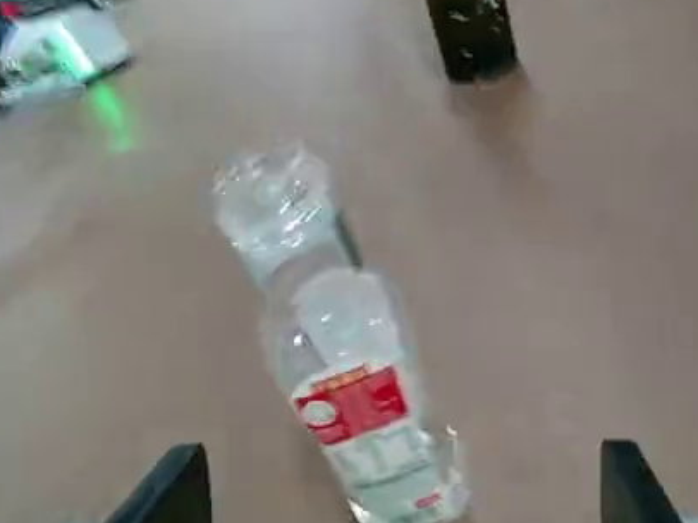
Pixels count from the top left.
The drink located at (346, 389): left or right of the hand?
Answer: left
The drink located at (346, 389) — how far ahead of the fingertips along the approach axis? Give it in m.
Answer: 0.085 m
